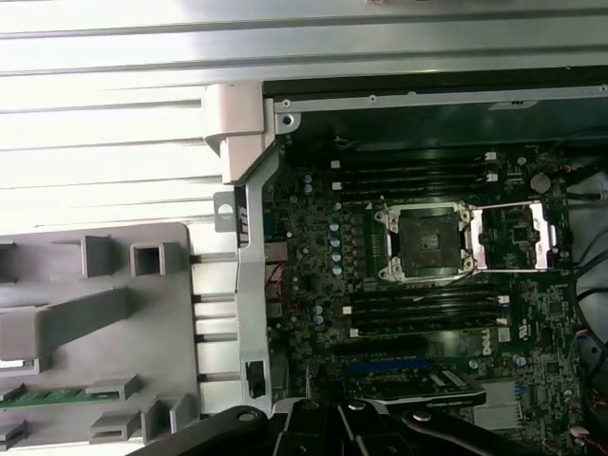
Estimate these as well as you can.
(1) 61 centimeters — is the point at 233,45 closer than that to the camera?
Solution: Yes
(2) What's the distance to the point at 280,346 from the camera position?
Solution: The camera sees the point at 280,346 at a depth of 34.6 centimeters.
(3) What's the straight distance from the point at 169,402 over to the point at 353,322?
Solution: Measured in 3D, the distance from the point at 169,402 to the point at 353,322 is 19.5 centimeters.
